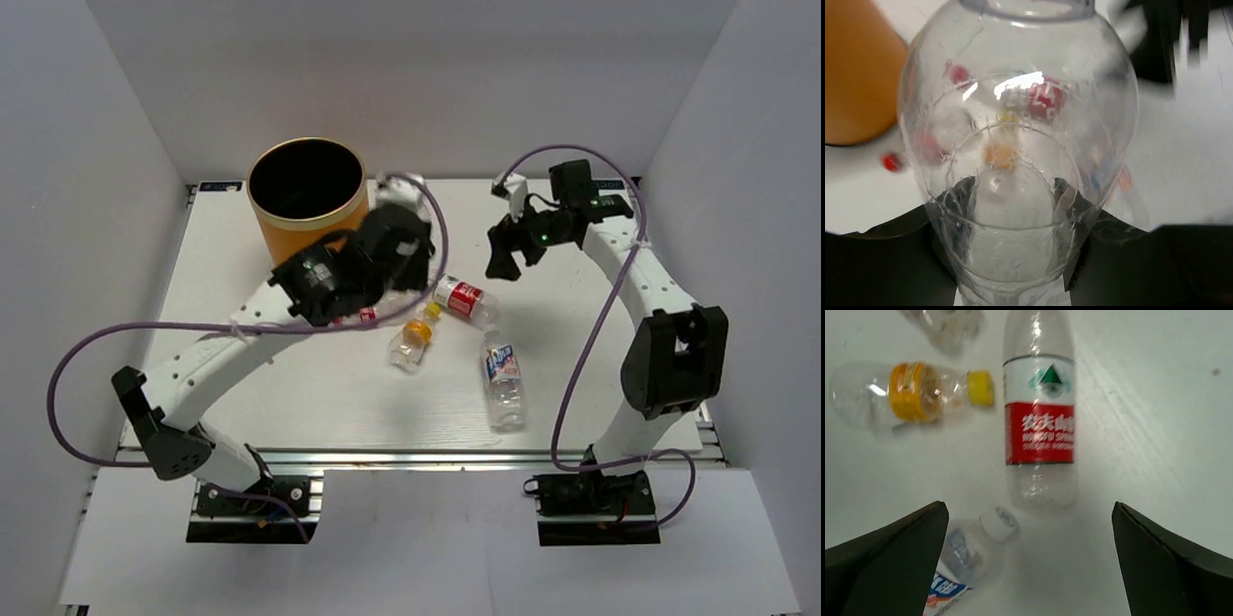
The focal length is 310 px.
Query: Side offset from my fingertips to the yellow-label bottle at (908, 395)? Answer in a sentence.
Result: The horizontal offset in the image from the tool tip to the yellow-label bottle at (908, 395) is 11.5 centimetres to the left.
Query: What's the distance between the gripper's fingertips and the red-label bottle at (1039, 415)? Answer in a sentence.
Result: The gap from the gripper tips to the red-label bottle at (1039, 415) is around 12.1 centimetres.
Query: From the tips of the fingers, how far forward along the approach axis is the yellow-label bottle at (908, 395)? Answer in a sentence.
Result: Moving straight along its axis, the tool tip reaches the level of the yellow-label bottle at (908, 395) after 14.8 centimetres.
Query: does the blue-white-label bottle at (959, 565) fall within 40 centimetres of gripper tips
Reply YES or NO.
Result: YES.
